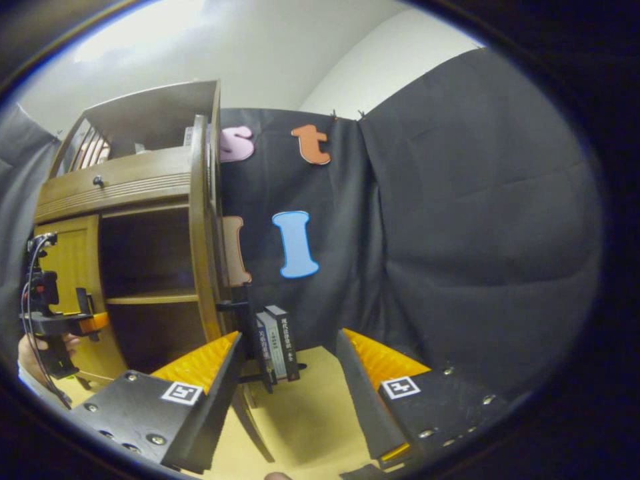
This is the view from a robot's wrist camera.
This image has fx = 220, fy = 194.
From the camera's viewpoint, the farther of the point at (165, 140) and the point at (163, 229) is the point at (165, 140).
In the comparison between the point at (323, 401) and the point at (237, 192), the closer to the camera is the point at (323, 401).
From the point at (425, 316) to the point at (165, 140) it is 1.469 m.
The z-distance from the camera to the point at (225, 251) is 0.779 m.
